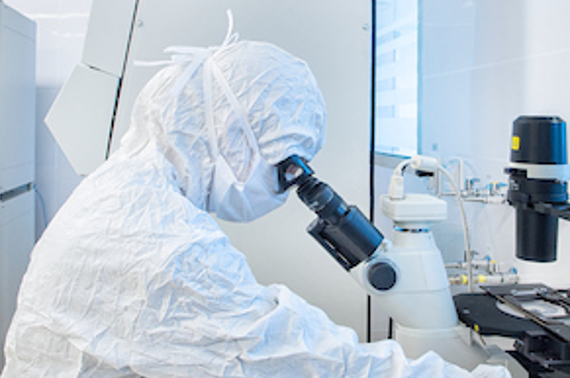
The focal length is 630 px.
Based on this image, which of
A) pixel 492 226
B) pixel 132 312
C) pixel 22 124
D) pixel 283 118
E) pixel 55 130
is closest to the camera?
pixel 132 312

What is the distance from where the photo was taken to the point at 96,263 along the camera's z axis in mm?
885

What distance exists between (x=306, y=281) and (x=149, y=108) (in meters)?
0.57

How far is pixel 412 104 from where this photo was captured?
2.57 meters

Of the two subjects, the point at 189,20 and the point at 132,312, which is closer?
the point at 132,312

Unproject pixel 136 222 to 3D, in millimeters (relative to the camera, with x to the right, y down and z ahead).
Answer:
(-193, 43, 883)

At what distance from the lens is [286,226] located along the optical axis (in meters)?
1.42

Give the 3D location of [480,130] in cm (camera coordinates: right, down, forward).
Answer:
(57, -17, 176)

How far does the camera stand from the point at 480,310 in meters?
0.97

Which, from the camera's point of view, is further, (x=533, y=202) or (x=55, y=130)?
(x=55, y=130)

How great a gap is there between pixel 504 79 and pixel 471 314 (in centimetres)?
87

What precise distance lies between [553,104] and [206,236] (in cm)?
89

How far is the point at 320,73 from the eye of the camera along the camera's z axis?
1387 millimetres

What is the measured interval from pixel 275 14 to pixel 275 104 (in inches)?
17.9

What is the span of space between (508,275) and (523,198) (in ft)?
1.51

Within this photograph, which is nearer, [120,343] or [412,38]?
[120,343]

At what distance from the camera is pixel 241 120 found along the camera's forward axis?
1.00 metres

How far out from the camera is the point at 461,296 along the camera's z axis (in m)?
1.08

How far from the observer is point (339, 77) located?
139 cm

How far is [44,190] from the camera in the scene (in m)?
3.85

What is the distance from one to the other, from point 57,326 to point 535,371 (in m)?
0.66

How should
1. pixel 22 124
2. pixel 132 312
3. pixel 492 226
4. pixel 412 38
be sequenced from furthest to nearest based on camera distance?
pixel 22 124
pixel 412 38
pixel 492 226
pixel 132 312

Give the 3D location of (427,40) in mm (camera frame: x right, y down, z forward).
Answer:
(532, -555, 2265)
